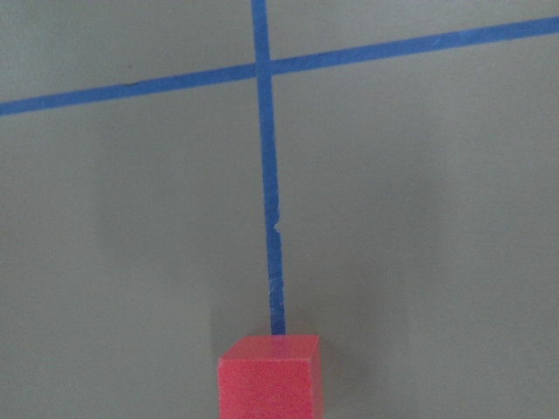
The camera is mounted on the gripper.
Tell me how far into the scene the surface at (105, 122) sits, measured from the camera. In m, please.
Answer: Looks like 0.290 m.
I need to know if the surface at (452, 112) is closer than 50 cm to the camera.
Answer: yes
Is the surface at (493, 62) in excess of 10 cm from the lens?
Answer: yes
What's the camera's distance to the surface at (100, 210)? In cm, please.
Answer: It's about 28.7 cm away.
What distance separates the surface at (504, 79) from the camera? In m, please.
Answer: The depth is 0.243 m.
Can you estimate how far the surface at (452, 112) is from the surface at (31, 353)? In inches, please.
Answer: Somewhere around 13.2 in.
